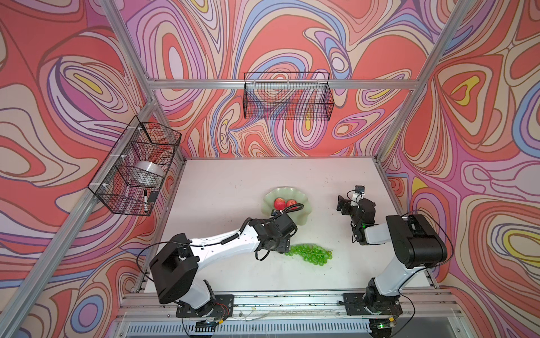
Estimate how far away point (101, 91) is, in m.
0.682
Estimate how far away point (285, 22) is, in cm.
77.5
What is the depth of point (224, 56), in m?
0.860
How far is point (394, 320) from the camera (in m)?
0.722
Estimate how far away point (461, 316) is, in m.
0.739
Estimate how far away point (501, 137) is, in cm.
60.5
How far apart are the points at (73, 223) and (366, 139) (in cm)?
130.1
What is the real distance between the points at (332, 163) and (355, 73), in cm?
50.0
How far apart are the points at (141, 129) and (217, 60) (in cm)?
42.2
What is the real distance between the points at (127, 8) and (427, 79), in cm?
120.5
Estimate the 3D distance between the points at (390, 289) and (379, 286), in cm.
3.7
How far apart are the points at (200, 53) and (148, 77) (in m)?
0.251
